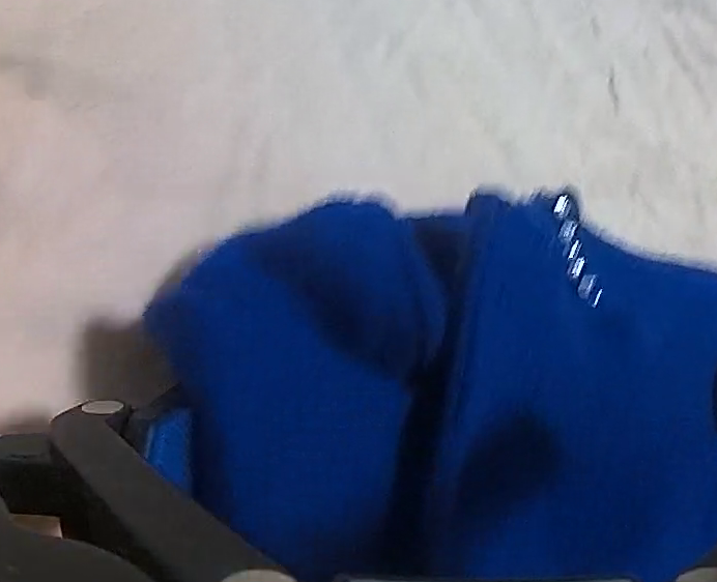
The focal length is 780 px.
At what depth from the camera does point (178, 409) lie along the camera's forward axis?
0.118 m

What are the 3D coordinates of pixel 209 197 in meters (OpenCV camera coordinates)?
(-0.032, -0.020, 0.165)

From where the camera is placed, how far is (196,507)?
3.18 inches

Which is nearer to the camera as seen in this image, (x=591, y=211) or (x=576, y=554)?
(x=576, y=554)

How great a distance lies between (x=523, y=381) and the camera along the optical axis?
0.505 ft

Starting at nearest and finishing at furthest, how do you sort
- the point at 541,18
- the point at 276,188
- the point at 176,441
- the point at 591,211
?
the point at 176,441 < the point at 276,188 < the point at 591,211 < the point at 541,18

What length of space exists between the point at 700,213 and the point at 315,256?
207mm

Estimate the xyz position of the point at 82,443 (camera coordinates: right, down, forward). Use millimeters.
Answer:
(-35, 20, 93)

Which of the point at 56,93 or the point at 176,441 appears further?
the point at 56,93

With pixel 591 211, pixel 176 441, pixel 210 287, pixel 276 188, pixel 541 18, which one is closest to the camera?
pixel 176 441

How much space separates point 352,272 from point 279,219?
0.119 ft

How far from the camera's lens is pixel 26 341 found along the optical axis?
129 millimetres

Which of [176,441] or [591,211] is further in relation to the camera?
[591,211]

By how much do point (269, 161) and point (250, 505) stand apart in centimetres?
8.7

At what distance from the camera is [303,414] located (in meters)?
0.131

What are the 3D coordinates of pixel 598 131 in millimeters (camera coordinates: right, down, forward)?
(89, -59, 274)

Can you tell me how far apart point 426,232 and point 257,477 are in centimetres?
7.0

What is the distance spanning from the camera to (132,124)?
16.1 cm

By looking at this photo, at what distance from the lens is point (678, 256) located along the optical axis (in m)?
0.265

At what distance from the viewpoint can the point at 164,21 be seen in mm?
178

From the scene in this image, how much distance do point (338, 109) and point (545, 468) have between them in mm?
106

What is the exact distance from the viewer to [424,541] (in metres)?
0.131

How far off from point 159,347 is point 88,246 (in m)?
0.025
